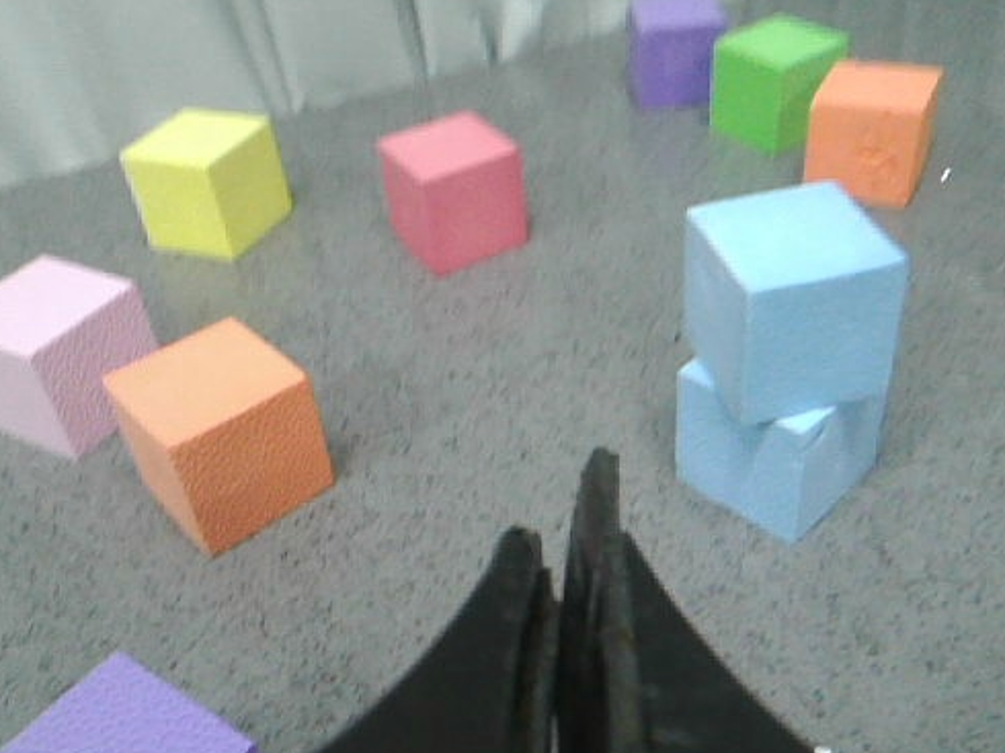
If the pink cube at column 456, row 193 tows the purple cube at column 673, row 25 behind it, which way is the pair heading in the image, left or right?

left

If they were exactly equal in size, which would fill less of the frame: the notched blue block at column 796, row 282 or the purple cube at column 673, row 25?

the purple cube

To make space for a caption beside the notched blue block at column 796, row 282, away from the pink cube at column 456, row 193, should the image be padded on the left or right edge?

right

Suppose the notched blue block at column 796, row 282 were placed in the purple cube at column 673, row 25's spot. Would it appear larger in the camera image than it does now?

no

